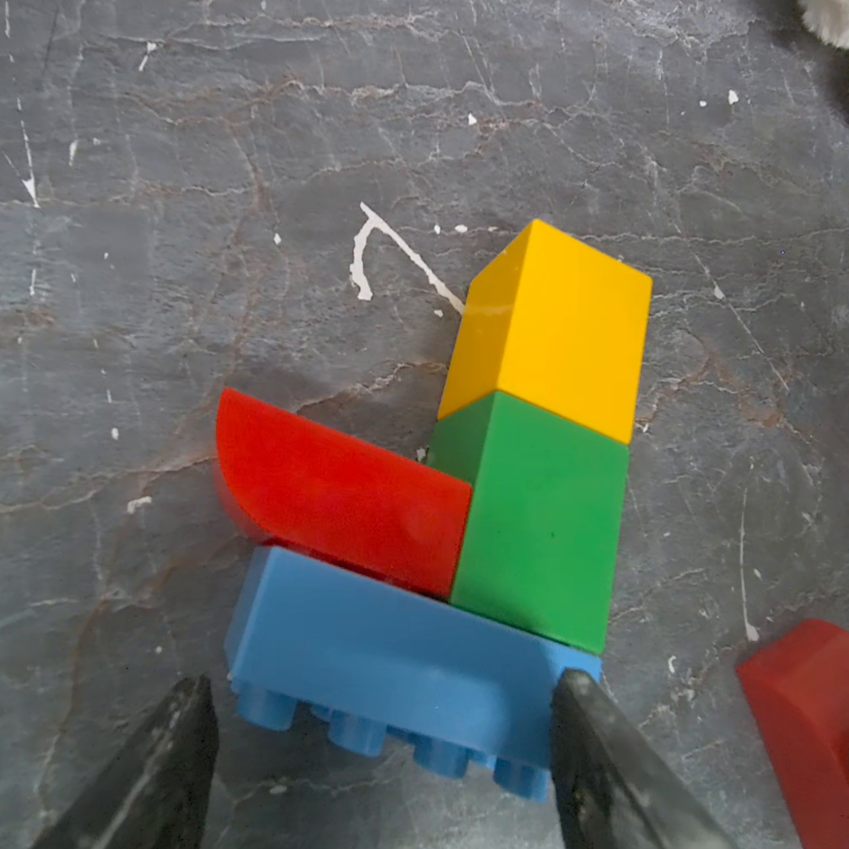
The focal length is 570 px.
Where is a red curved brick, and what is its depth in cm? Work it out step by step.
Pixel: (335, 498)
Endpoints: (216, 454), (459, 549)
Size in pixels = sqrt((459 - 216)**2 + (549 - 454)**2) = 261 px
Physical size ~ 4.5 cm
Distance from the camera = focal length * physical size / size in pixels = 570 * 4.5 / 261 = 9.8 cm
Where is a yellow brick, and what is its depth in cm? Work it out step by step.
Pixel: (554, 329)
Endpoints: (538, 406), (562, 232)
Size in pixels = sqrt((562 - 538)**2 + (406 - 232)**2) = 176 px
Physical size ~ 3.8 cm
Distance from the camera = focal length * physical size / size in pixels = 570 * 3.8 / 176 = 12.3 cm
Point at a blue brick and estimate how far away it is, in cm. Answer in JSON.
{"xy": [390, 671], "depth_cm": 9.3}
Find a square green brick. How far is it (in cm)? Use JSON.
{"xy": [538, 523], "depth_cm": 10.7}
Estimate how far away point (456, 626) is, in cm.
9.7
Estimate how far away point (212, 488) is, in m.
0.12
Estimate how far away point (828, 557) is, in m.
0.17
